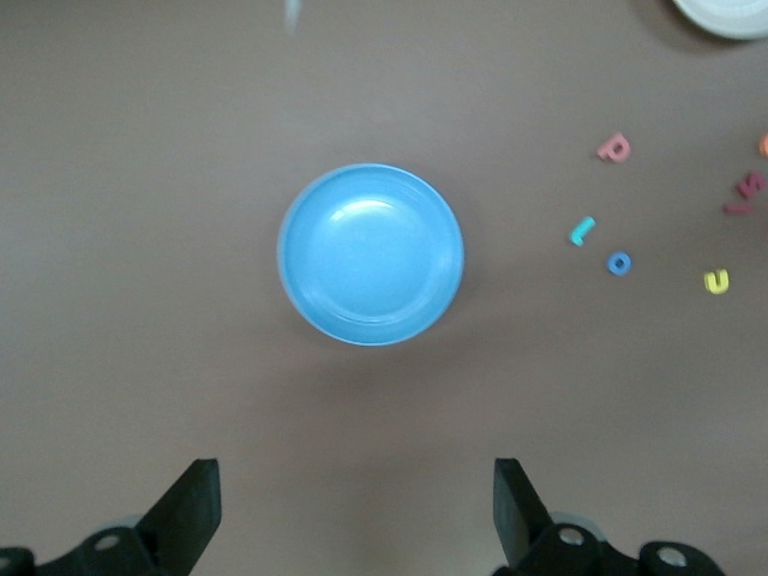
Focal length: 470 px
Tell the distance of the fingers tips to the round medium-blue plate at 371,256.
37.0 cm.
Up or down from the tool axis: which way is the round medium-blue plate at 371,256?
Up.
